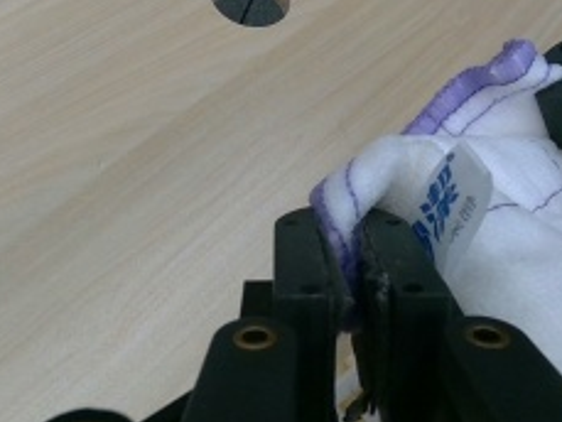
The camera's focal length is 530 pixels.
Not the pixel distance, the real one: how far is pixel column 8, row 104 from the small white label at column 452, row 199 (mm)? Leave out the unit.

246

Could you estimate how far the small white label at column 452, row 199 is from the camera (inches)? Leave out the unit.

3.7

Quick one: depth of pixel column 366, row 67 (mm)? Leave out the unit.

323

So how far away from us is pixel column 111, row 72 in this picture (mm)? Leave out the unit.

287

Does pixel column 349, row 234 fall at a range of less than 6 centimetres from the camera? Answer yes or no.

No

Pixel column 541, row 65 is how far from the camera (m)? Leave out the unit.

0.133

